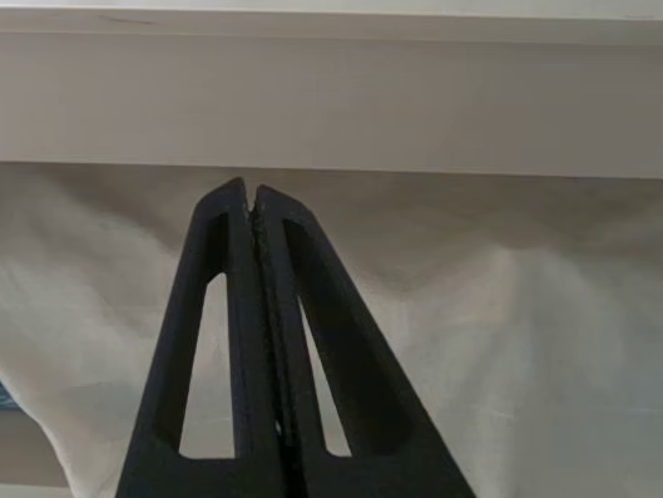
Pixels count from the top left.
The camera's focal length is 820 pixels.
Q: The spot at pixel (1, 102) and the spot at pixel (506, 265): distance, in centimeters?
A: Looks like 44.7 centimeters.
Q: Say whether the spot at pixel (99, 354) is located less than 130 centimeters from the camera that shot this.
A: Yes.
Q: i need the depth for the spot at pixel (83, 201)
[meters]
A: 0.749 meters or so.
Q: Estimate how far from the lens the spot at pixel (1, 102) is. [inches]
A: I'd say 17.8 inches.
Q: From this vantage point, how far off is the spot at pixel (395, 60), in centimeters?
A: That's 45.2 centimeters.
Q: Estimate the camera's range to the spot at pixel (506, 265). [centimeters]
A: It's roughly 73.0 centimeters from the lens.
